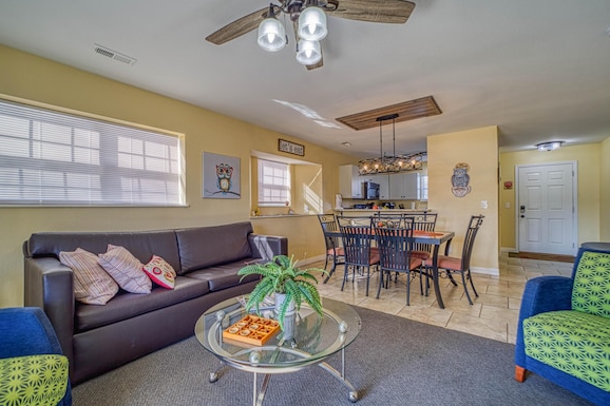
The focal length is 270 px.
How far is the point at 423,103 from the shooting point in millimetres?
3422

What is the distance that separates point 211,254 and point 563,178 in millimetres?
7404

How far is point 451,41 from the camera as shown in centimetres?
216

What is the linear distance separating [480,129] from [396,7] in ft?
12.8

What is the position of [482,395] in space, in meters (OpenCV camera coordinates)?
(1.05, 1.14, 1.61)

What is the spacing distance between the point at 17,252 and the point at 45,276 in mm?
1037

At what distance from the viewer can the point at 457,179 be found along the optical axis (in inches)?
186

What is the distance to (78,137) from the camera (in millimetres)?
2573

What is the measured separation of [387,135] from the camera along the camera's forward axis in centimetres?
500

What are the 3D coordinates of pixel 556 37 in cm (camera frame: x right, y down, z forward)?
(192, -126, 212)

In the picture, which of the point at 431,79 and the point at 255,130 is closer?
the point at 431,79

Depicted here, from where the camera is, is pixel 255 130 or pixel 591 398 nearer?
pixel 591 398

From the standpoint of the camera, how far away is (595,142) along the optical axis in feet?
18.6

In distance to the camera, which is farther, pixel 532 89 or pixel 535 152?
pixel 535 152

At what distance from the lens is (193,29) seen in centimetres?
200

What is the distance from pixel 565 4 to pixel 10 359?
357cm

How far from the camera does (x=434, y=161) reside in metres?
4.98

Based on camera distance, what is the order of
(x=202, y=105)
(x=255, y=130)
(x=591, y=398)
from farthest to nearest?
1. (x=255, y=130)
2. (x=202, y=105)
3. (x=591, y=398)

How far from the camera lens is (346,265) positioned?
3.62 m

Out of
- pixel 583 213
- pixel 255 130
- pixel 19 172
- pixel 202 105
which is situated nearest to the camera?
pixel 19 172

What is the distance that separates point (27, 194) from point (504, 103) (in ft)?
17.0

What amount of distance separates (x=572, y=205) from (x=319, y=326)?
7082 millimetres

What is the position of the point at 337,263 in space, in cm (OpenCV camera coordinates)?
(46, 88, 392)
